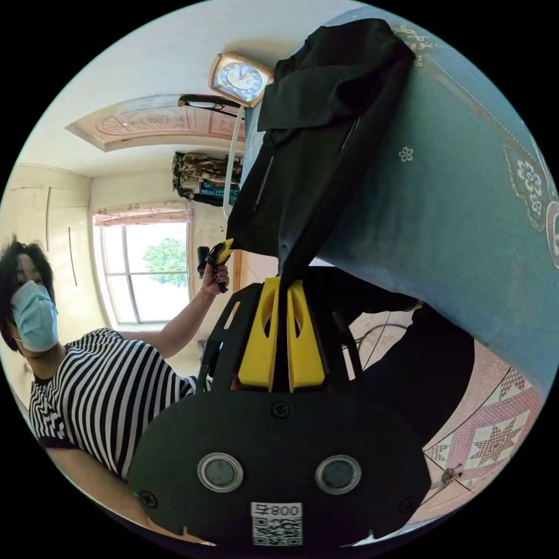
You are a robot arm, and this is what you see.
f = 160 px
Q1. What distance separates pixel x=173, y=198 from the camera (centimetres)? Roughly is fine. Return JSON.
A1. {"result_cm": 214}

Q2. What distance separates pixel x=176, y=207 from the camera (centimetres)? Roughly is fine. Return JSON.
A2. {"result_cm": 217}

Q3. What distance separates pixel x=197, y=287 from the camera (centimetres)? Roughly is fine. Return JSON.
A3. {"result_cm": 295}

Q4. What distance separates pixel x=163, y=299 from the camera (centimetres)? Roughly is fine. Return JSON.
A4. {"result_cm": 289}

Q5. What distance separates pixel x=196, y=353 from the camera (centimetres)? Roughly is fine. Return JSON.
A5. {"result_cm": 322}

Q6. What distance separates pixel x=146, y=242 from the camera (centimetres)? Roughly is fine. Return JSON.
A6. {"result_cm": 233}

